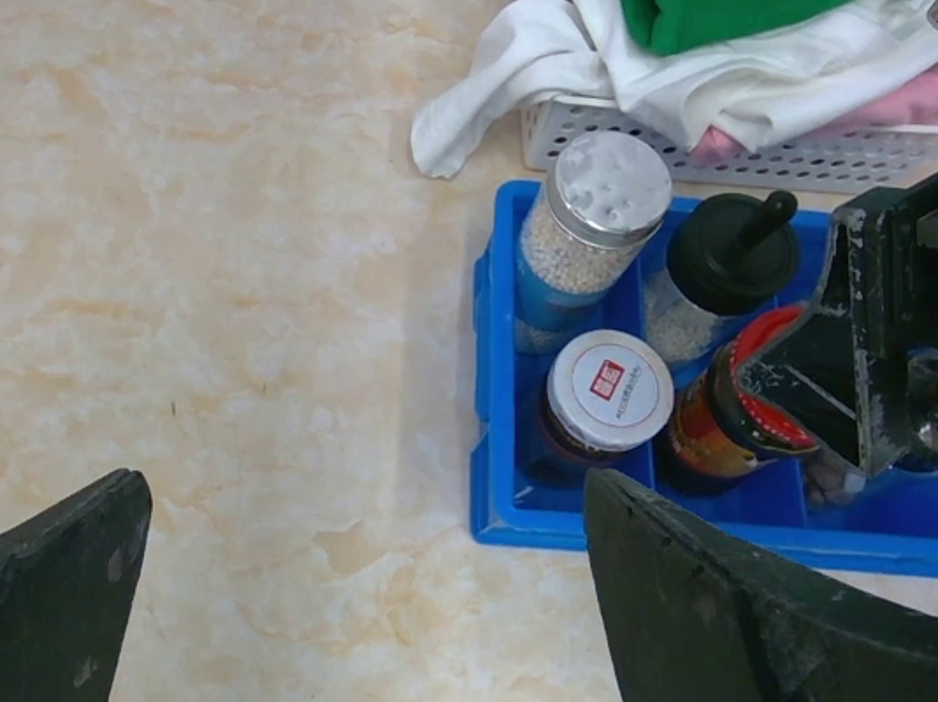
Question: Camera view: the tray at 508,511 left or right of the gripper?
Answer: Right.

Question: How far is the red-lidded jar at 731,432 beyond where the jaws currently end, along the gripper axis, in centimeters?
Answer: Approx. 14.2 cm.

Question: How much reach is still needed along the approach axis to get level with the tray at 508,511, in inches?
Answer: Approx. 4.4 in.

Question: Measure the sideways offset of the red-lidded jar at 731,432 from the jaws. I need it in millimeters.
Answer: Right by 180 mm.

